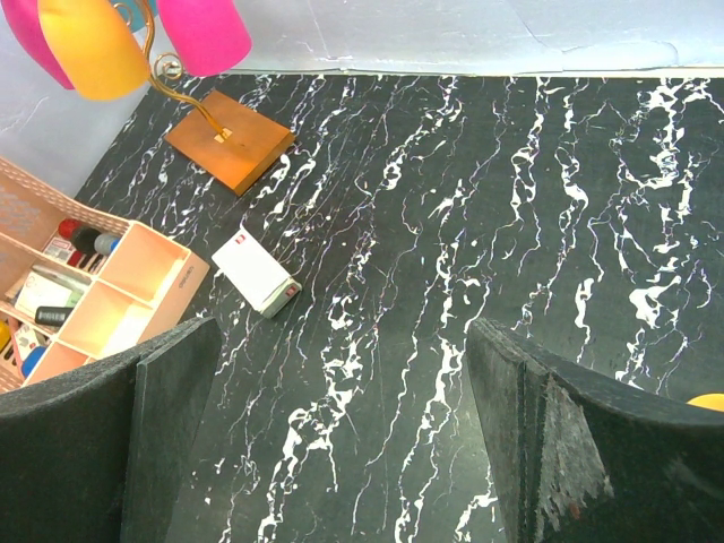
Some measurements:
<question>Give the 3D distance separating the surface at x=481, y=146 and the table at x=509, y=170.</question>
<answer>Best guess: 5.2 centimetres.</answer>
<question>Find the distance between the surface at x=332, y=303 and the surface at x=359, y=108.</question>
<answer>About 30.7 centimetres apart.</answer>
<question>depth check: the table at x=509, y=170 vs the surface at x=177, y=371, which is farther</question>
<answer>That's the table at x=509, y=170.</answer>
<question>What is the distance between the camera and the surface at x=683, y=294?</question>
<answer>Estimated at 40.0 centimetres.</answer>
